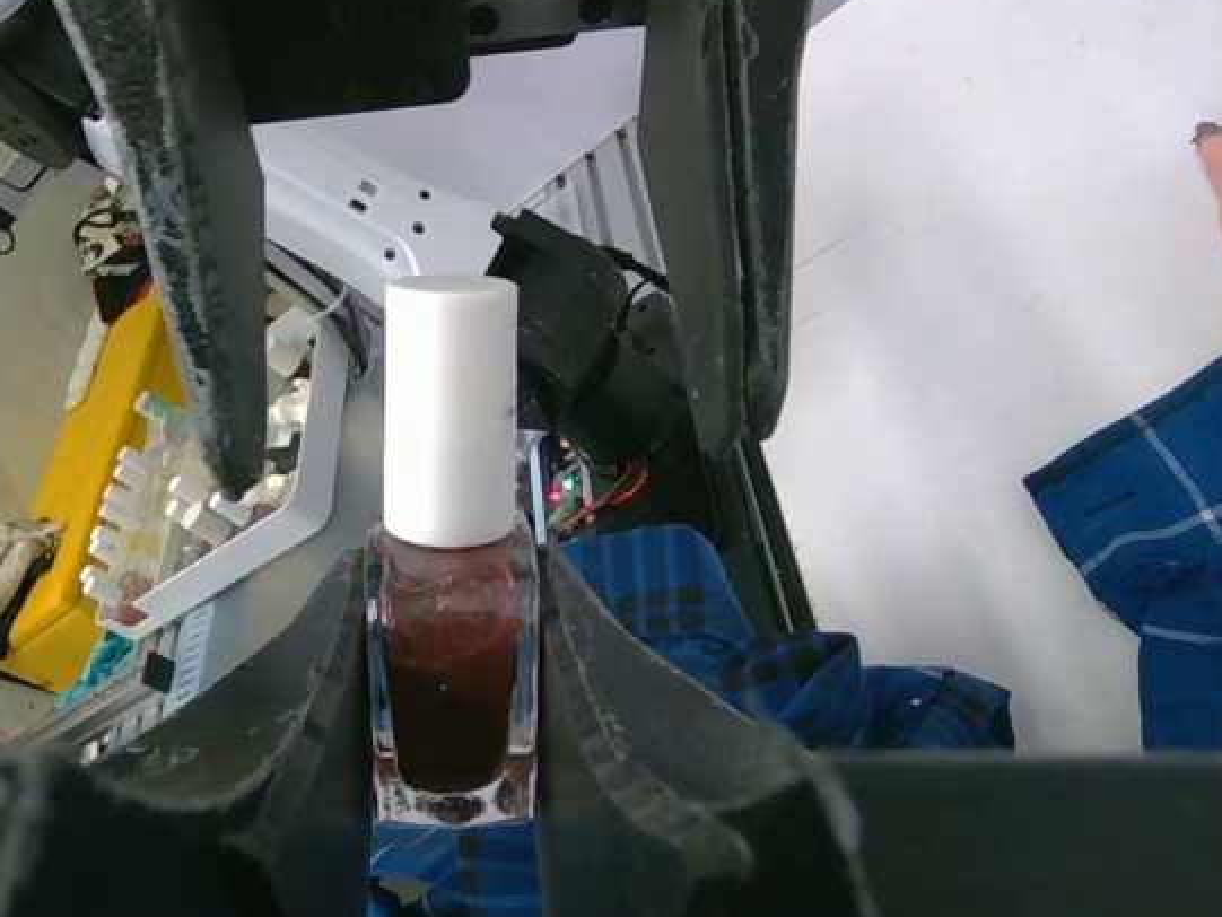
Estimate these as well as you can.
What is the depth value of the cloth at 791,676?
around 26 centimetres
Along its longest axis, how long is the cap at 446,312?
around 3 centimetres
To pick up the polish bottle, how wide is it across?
around 2 centimetres
